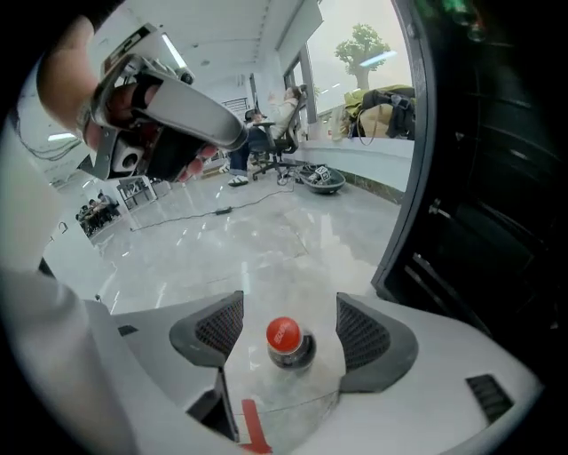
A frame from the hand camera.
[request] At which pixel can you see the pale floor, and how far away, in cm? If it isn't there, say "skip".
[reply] [266, 239], 60.5 cm
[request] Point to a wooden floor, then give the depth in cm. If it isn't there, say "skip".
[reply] skip
